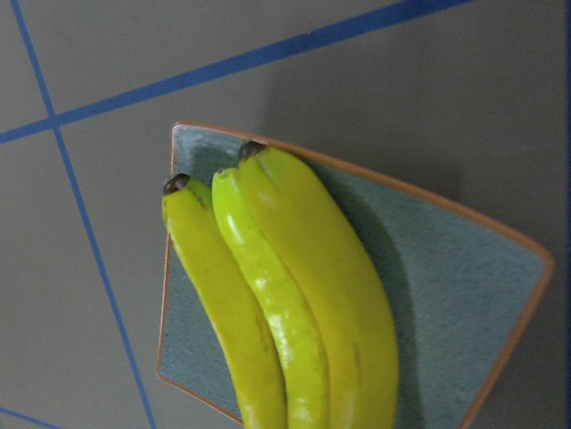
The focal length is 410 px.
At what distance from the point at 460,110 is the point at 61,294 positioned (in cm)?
46.7

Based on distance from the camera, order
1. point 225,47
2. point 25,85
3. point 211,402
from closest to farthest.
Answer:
point 225,47 → point 211,402 → point 25,85

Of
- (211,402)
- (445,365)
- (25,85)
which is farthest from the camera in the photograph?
(25,85)

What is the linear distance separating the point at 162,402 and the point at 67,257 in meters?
0.192

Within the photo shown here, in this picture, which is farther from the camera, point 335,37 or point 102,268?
point 102,268

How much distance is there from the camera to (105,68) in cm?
33.9

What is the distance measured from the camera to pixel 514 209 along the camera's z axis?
9.09 inches

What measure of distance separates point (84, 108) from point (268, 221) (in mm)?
254

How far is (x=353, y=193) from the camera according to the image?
0.216m

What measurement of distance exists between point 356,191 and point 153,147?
200 mm

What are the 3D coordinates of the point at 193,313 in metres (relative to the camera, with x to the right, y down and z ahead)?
(-0.068, 0.071, 0.303)

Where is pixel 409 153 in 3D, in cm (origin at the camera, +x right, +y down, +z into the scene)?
(7.4, -3.8, 24.8)

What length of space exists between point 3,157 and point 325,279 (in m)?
0.418

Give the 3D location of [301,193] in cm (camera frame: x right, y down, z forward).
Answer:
(0.8, -1.1, 20.8)

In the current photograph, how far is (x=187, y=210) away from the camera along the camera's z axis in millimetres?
236

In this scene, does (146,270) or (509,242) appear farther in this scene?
(146,270)

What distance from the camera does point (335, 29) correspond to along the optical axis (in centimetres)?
24.4

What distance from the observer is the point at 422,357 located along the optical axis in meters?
0.241

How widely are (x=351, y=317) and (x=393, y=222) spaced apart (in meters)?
0.054

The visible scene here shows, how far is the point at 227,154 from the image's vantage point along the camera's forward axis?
0.781 ft

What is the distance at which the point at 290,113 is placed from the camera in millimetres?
275

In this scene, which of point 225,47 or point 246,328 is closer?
point 246,328

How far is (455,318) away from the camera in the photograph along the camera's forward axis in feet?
0.715
